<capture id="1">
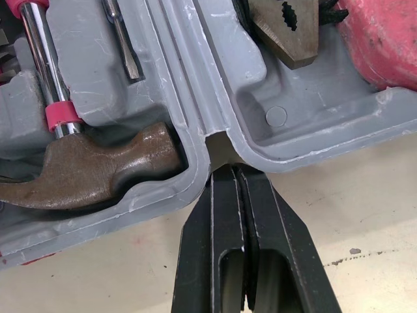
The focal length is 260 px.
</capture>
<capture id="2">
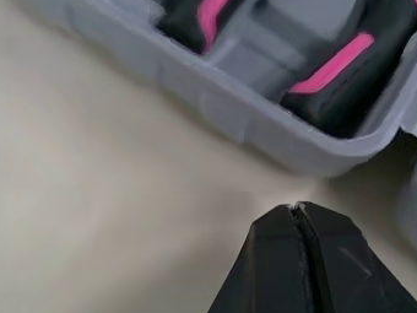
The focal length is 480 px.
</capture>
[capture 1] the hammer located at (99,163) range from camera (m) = 0.09
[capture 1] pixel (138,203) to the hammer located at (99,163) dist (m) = 0.02
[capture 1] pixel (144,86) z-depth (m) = 0.09
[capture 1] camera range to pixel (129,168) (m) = 0.09
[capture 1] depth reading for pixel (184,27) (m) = 0.09
